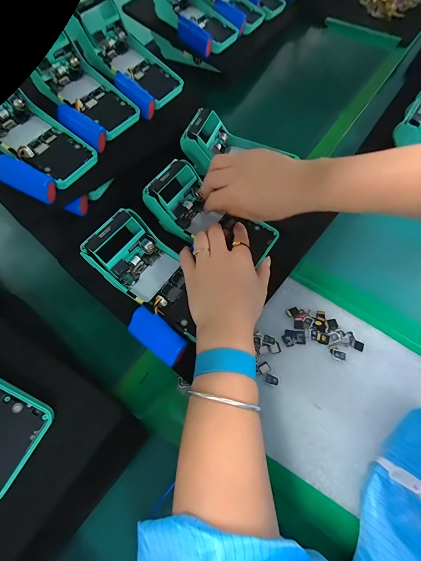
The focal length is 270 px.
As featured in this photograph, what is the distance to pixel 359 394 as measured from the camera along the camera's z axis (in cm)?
30.1

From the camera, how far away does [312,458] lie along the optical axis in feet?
0.908

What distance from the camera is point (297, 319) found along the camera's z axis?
342 mm

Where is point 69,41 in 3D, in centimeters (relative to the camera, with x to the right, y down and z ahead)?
(-20.1, -34.0, 38.9)

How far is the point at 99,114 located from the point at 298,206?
1.085 ft

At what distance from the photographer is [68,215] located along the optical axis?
387 mm

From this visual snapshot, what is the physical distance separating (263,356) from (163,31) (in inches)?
24.45

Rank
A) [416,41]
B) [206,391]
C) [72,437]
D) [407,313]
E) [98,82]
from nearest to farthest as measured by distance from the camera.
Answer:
[206,391] < [72,437] < [407,313] < [98,82] < [416,41]

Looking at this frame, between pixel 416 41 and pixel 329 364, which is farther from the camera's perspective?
pixel 416 41

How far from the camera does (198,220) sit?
37.4 cm

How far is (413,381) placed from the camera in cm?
30.6

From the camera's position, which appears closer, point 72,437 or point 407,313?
point 72,437

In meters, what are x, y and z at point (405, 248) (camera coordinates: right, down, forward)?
(0.248, -0.041, 0.347)

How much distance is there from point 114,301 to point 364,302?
32.1cm

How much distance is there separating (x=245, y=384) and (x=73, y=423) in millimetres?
221

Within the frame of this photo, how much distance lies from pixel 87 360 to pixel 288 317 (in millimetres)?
245

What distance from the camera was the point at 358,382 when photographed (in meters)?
0.306

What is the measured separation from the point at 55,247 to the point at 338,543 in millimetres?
453

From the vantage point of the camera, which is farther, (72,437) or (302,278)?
(302,278)

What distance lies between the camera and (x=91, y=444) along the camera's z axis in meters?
0.317

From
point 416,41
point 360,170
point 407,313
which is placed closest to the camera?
point 360,170

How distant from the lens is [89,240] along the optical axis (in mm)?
295

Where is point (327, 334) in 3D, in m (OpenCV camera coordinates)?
(0.142, 0.066, 0.331)
